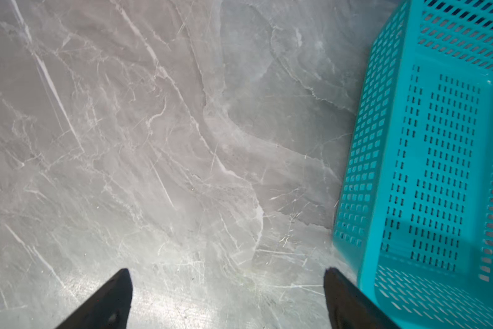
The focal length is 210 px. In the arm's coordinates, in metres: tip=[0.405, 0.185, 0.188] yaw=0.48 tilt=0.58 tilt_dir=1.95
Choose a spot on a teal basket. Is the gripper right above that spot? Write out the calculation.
Teal basket: at (390, 172)
Where the gripper would land: (216, 217)
Error right in the picture ≈ 0.145 m
Error up in the picture ≈ 0.047 m
Picture right, in the arm's axes = (cos(yaw), sin(yaw)) = (cos(0.48), sin(0.48)) = (0.887, 0.462)
Picture up, in the arm's axes = (-sin(yaw), cos(yaw)) = (-0.462, 0.887)
Move = error right × picture right + error up × picture up = 0.145 × (0.887, 0.462) + 0.047 × (-0.462, 0.887) = (0.107, 0.109) m
Target = tip + move = (0.405, 0.185) + (0.107, 0.109) = (0.512, 0.294) m
Distance to move = √(0.107² + 0.109²) = 0.153 m
Lined up (within 0.02 m)? 0.153 ≥ 0.02, so no
